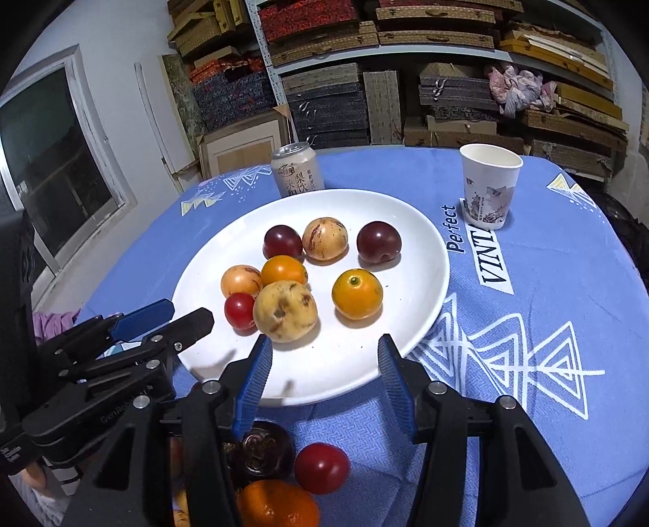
The real-world distance between the drink can near column 297, row 170 and the paper cup near column 490, row 185 is approximately 228 mm.
The real-world distance between the spot at pixel column 358, row 306 and the pale fruit near column 285, row 311 is approximately 50 mm.
The real-world distance between the spot at pixel column 167, row 133 and the white plate near column 406, row 292 is approximately 1601 mm.
The real-world distance between the spot at pixel column 192, row 181 and the red tomato near column 239, row 310 is approximately 1550 mm.
The real-world distance between the spot at pixel column 423, row 200 and the spot at pixel column 222, row 330 is approximately 283 mm.
The real-world distance between the spot at pixel column 242, row 372 and the spot at pixel column 452, row 285 is approximately 178 mm.
